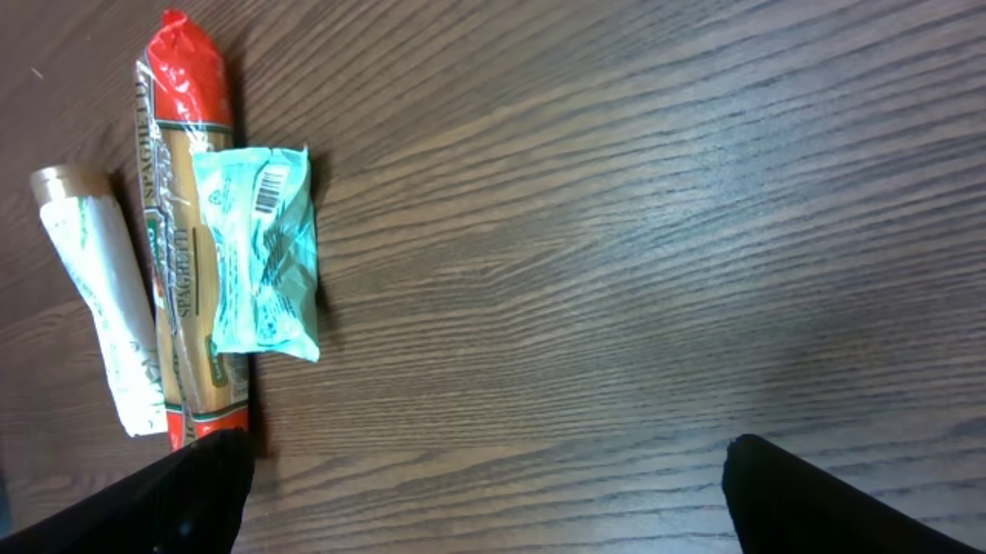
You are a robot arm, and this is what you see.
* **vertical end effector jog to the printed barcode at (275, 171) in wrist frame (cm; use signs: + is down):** -0.7
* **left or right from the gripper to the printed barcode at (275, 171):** left
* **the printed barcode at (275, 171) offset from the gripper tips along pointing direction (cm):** 20.9
